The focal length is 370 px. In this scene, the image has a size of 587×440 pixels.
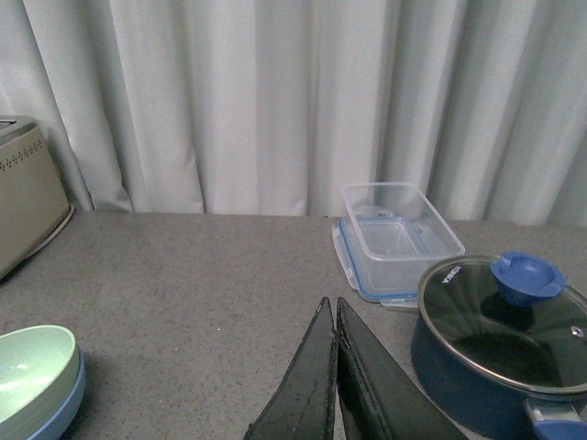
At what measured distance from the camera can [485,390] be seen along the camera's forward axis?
0.298m

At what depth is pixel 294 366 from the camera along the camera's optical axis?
73mm

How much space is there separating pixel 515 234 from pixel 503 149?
0.146 metres

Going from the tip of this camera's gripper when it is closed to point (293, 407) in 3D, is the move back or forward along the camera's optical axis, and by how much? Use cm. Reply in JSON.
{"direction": "back", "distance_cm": 3.7}

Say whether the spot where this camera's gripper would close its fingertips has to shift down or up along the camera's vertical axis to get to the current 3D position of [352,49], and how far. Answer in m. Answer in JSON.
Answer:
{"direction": "up", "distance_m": 0.277}

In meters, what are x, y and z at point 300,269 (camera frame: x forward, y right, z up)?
(0.539, 0.010, -0.065)

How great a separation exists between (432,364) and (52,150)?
659 millimetres

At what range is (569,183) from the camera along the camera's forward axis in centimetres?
62.3

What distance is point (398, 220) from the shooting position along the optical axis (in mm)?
648

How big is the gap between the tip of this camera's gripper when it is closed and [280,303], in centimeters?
38.6

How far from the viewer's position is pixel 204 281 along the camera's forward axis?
1.686 ft

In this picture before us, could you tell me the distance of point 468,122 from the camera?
0.593 metres

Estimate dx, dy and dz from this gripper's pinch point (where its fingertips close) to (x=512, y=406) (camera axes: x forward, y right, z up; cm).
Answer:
(19.2, 16.8, -12.4)

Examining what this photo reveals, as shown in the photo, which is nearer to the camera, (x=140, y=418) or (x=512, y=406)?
(x=512, y=406)

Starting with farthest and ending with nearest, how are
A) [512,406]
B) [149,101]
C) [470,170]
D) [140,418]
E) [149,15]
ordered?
1. [470,170]
2. [149,101]
3. [149,15]
4. [140,418]
5. [512,406]

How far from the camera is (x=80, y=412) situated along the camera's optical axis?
13.88 inches

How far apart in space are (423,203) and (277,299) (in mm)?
279

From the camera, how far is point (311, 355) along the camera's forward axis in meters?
0.076

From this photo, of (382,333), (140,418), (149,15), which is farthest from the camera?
(149,15)

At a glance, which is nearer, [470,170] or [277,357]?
[277,357]

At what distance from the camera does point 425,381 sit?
0.362 meters

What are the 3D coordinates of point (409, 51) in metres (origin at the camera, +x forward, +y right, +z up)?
(0.550, 0.175, 0.262)

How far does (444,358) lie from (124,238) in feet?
1.696

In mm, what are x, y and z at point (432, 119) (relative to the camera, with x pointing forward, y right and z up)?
(573, 218, 166)

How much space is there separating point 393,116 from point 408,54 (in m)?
0.097

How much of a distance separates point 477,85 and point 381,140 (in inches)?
6.52
